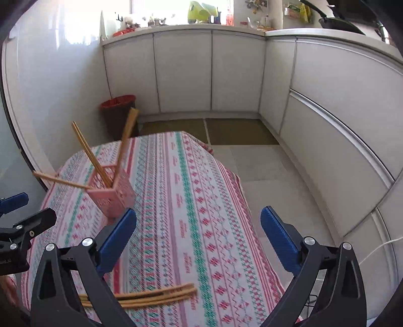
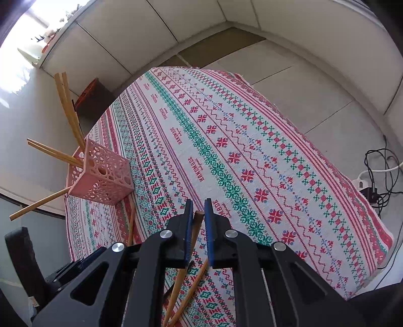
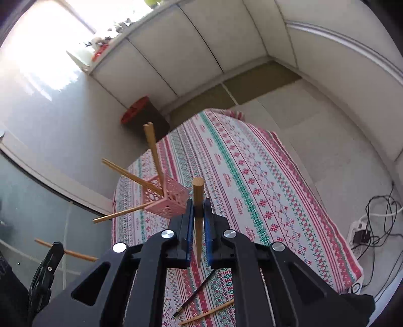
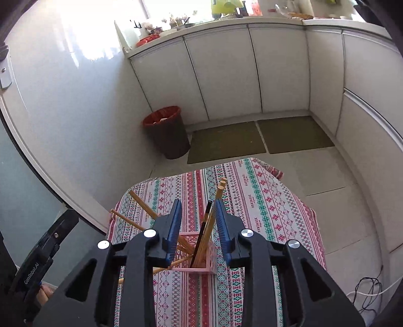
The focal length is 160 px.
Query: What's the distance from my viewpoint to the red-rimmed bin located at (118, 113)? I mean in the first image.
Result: About 852 millimeters.
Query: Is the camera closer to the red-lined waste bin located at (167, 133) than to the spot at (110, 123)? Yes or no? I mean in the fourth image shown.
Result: No.
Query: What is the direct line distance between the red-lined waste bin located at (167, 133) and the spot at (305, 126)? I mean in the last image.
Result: Roughly 976 millimeters.
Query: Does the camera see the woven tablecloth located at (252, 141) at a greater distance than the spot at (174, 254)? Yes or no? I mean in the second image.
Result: Yes.
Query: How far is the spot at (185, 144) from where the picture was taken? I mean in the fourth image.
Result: It's roughly 1048 millimeters from the lens.
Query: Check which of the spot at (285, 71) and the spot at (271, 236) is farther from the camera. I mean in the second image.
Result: It would be the spot at (285, 71).
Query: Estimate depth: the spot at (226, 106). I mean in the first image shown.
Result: The camera is 1163 millimeters from the spot at (226, 106).
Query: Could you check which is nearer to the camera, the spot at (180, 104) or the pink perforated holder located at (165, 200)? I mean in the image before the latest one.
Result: The closer one is the pink perforated holder located at (165, 200).
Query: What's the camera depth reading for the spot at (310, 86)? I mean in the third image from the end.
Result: I'd estimate 430 millimeters.
